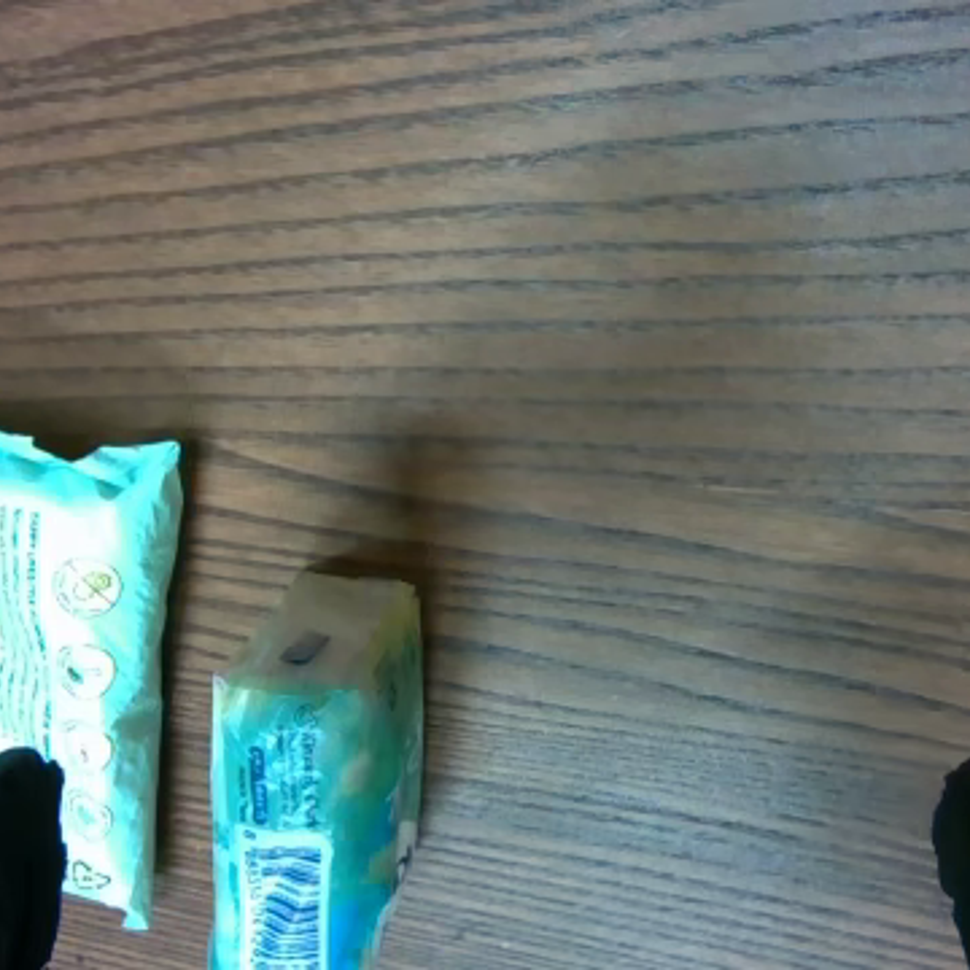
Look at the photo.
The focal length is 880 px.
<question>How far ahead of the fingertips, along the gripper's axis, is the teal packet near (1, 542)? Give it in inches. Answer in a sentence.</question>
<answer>Looking down the gripper's axis, the fingertips are behind the teal packet near (1, 542) by 3.1 in.</answer>
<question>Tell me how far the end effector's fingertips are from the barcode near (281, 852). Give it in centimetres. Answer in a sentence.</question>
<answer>From the fingertips, the distance to the barcode near (281, 852) comes to 7.2 cm.</answer>
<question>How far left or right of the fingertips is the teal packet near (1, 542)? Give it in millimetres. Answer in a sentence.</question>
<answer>Measured left/right from the fingertips, the teal packet near (1, 542) sits 103 mm left.</answer>
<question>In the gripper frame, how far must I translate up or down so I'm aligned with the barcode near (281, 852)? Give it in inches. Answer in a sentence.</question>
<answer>The up/down offset of the barcode near (281, 852) from the tool axis, in the end effector's frame, is 1.9 in down.</answer>
